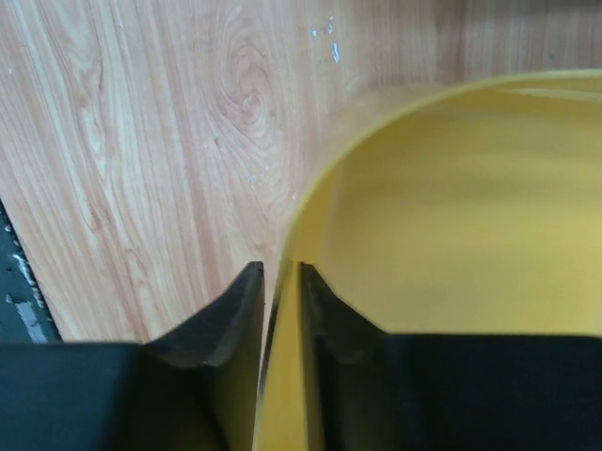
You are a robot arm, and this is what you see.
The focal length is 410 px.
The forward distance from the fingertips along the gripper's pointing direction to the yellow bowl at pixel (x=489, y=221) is 6.0 cm.
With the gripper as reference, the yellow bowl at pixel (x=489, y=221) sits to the right.
